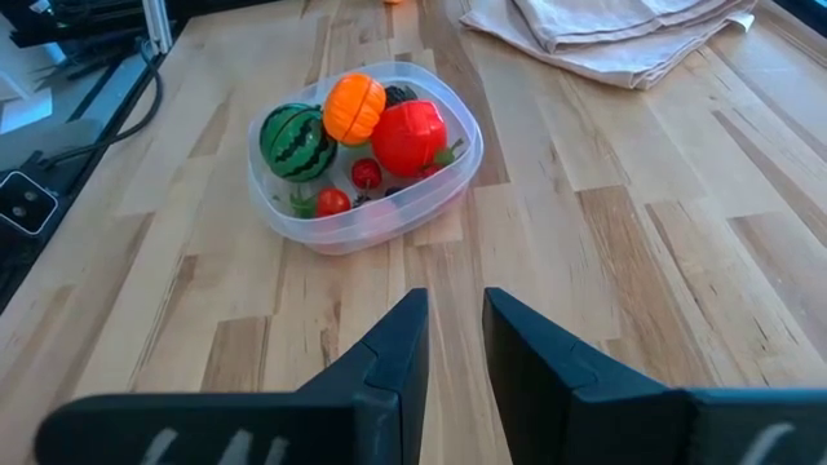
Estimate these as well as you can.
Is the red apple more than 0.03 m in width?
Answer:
yes
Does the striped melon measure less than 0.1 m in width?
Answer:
yes
